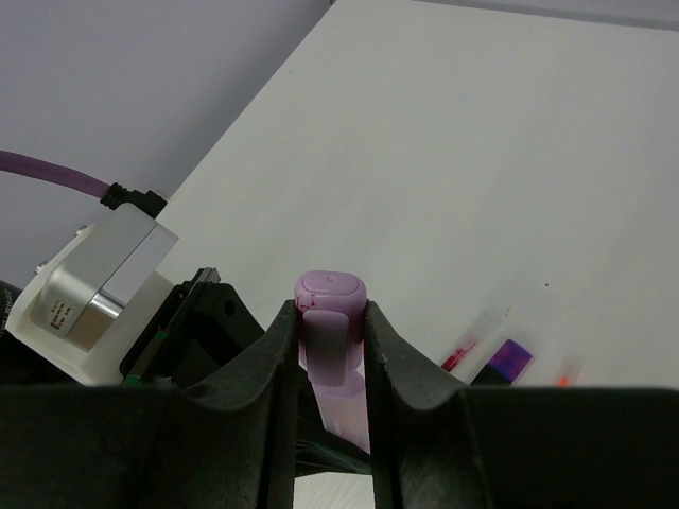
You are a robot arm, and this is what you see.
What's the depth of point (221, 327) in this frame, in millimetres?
189 millimetres.
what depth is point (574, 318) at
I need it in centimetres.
38 centimetres.
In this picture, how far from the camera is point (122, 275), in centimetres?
14 centimetres.
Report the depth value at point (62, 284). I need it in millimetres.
129 millimetres.
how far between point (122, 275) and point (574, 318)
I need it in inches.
15 inches.
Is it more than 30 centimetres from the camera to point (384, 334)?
No.
